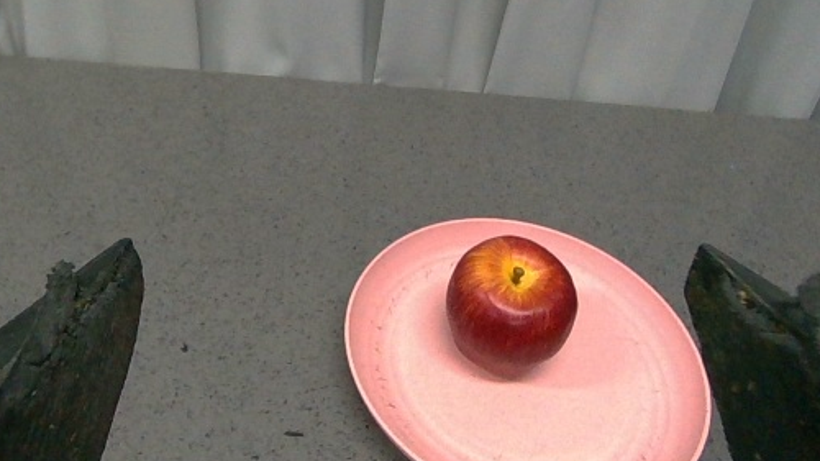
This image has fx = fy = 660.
Judged from the camera's view, is the sentence 'the glossy dark-red apple is not on the gripper's left' false or true?
True
If the photo were mistakenly rotated 180 degrees and then flipped top-to-bottom, which side of centre would the salmon-pink plate at (587, 438) be on, left or right?
Left
